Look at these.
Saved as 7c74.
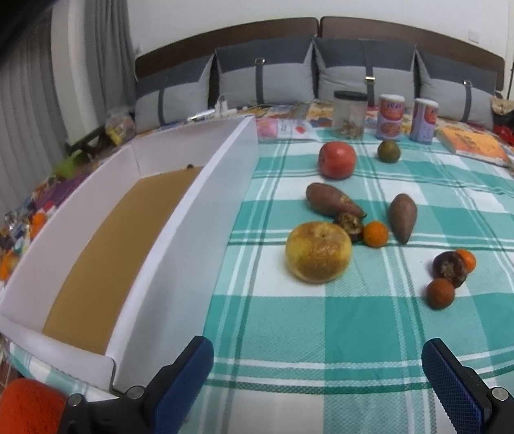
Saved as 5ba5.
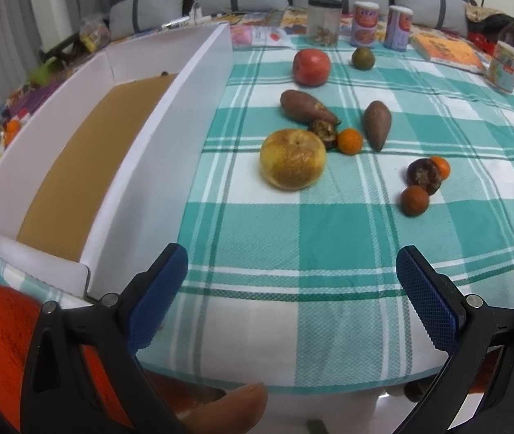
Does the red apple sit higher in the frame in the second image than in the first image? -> yes
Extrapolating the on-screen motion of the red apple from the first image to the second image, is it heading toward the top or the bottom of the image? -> the top
